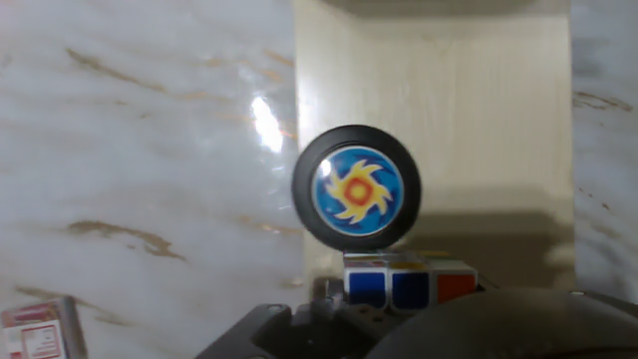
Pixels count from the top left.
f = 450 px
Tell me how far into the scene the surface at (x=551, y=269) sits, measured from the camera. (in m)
0.282

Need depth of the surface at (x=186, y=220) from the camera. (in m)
0.410

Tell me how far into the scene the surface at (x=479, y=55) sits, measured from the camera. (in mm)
275

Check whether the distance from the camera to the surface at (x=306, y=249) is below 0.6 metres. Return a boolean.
True

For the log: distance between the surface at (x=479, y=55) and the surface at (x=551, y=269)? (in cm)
14.0

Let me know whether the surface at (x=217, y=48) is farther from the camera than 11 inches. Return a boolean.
True

